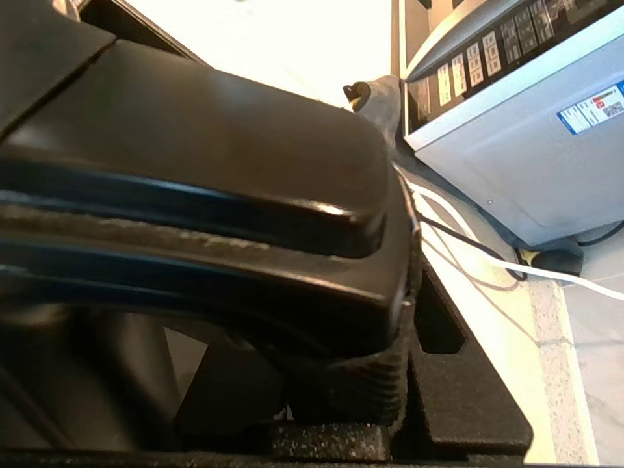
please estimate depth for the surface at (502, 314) 61.3 centimeters.
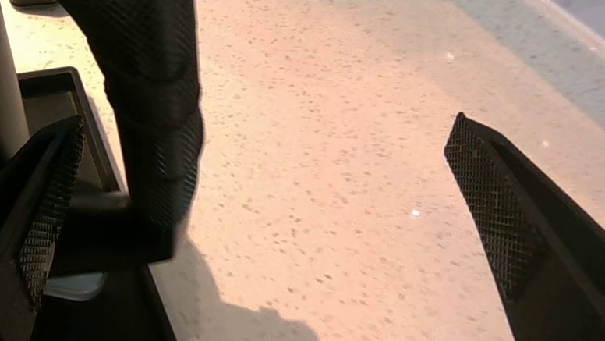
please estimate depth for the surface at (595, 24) 42.1 centimeters.
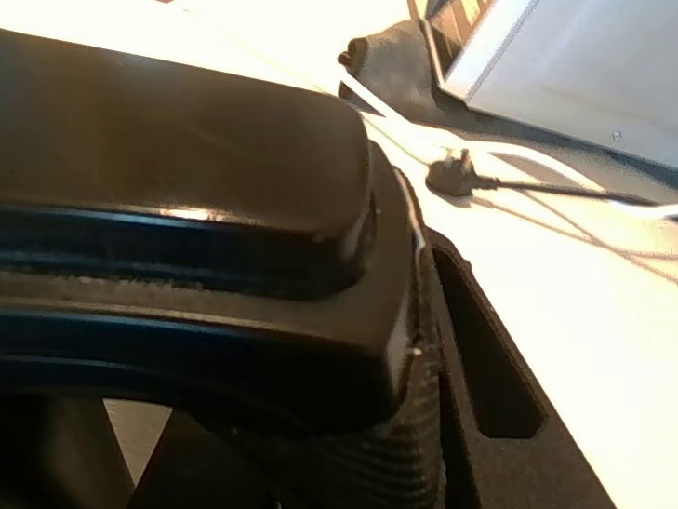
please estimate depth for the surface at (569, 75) 53.0 centimeters.
